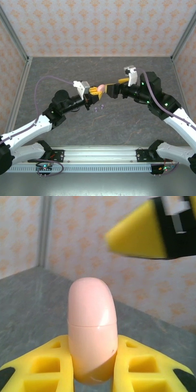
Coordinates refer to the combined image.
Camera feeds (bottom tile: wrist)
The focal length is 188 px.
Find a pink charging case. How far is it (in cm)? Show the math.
Pixel: (92, 322)
Edges: (90, 277), (95, 382)
Apparent size = sqrt((95 - 90)^2 + (382 - 277)^2) = 105 px
Real size ≈ 4.2 cm
Distance from the camera = focal length * real size / apparent size = 188 * 4.2 / 105 = 7.5 cm
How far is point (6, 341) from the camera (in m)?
0.449
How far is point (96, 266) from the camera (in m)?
0.782
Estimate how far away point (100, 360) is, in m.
0.067
